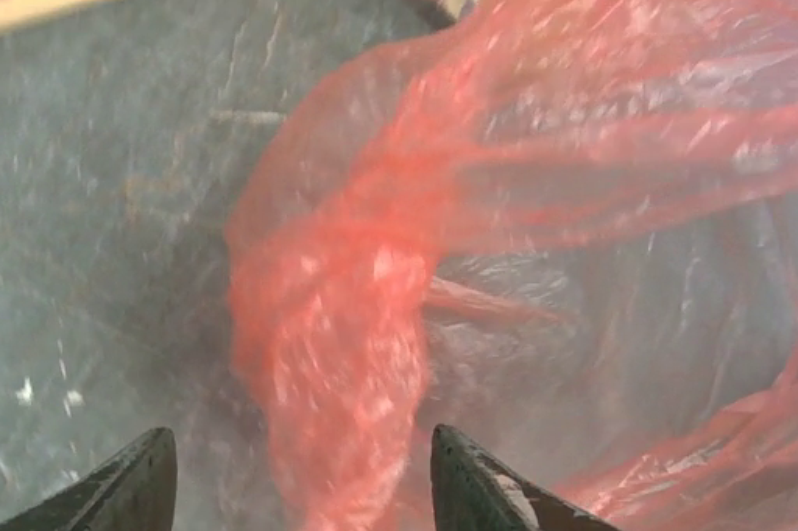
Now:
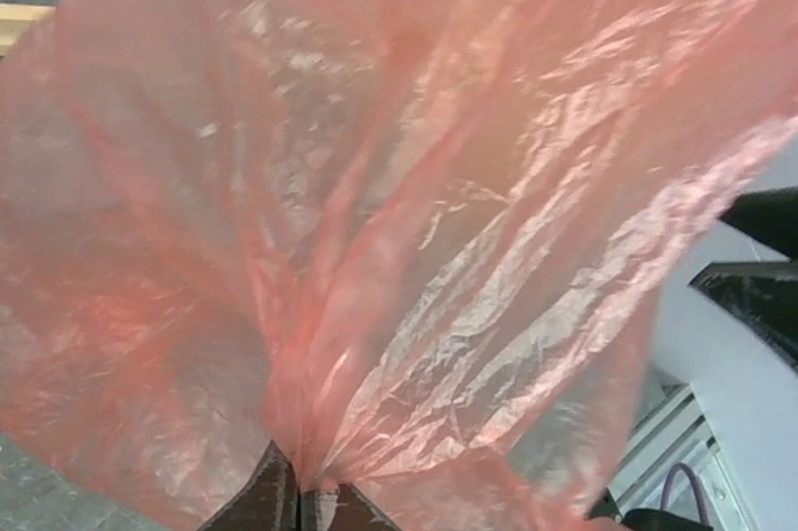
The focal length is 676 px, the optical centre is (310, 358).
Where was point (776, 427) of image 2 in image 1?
out of view
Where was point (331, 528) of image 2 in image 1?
on the gripper
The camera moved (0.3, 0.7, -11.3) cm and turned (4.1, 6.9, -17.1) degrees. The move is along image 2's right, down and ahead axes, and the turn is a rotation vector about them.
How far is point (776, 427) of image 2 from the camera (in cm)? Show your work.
In image 1: out of view, so can't triangulate
Depth by eye: about 73.9 cm
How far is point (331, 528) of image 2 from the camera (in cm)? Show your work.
In image 1: it moves with the camera, so can't triangulate
Depth by eye: about 9.1 cm
